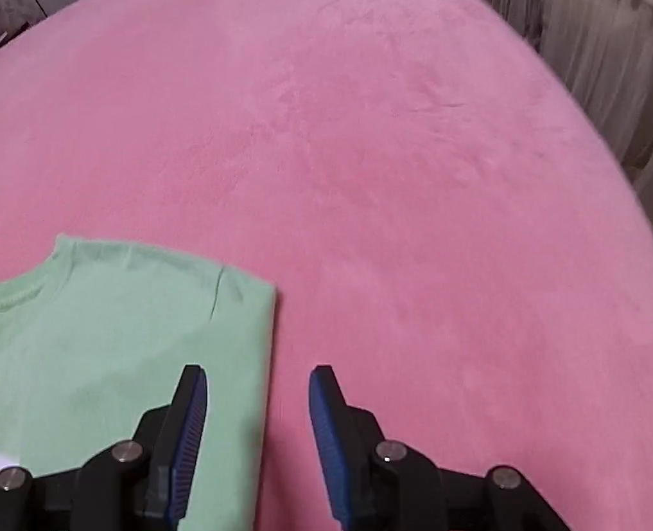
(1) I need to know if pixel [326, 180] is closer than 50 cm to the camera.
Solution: yes
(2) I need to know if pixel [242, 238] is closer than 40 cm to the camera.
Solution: yes
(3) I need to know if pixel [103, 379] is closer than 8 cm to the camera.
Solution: no
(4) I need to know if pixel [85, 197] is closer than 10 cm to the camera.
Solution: no
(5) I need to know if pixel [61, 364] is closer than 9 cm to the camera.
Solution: no
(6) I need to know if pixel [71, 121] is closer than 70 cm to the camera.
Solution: yes
